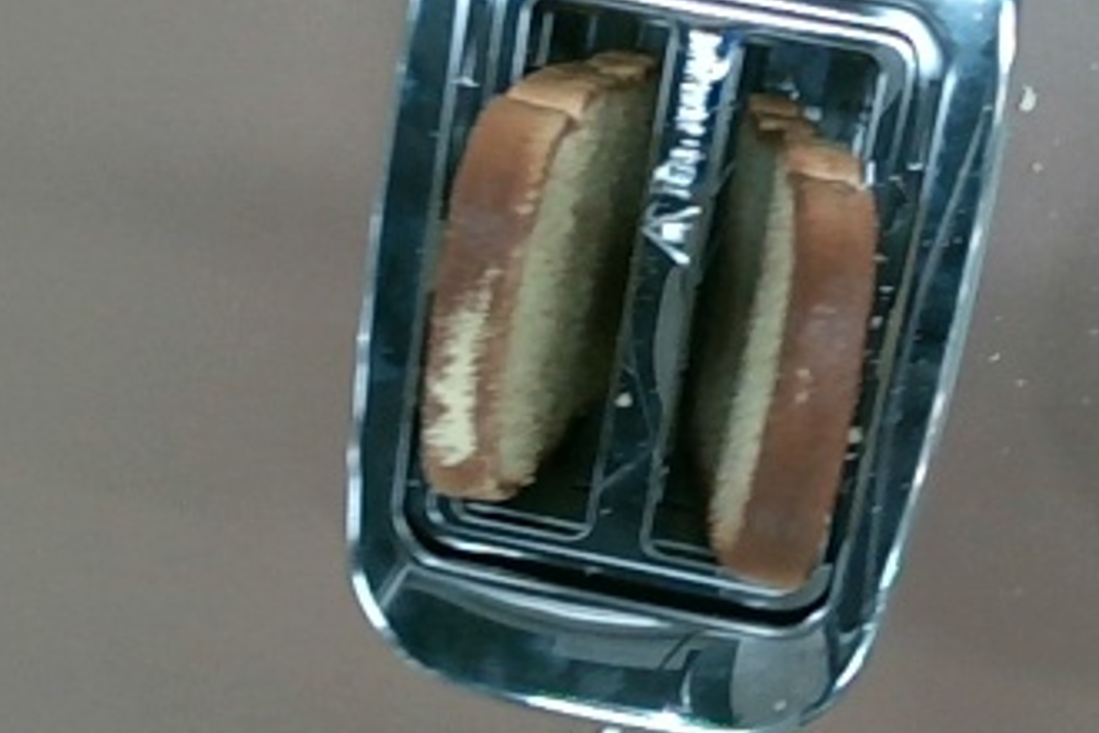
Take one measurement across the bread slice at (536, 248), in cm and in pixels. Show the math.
True size ~ 10.8 cm
Edge pixels: (490, 499), (571, 63)
Apparent size = sqrt((571 - 490)**2 + (499 - 63)**2) = 443 px
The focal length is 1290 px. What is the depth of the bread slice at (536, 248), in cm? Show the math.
Depth = focal length * true size / apparent size = 1290 * 10.8 / 443 = 31.4 cm
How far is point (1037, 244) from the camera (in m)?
0.49
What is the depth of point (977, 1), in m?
0.30
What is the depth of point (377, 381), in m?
0.34
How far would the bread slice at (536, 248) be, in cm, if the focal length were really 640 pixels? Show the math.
Depth = focal length * true size / apparent size = 640 * 10.8 / 443 = 15.6 cm
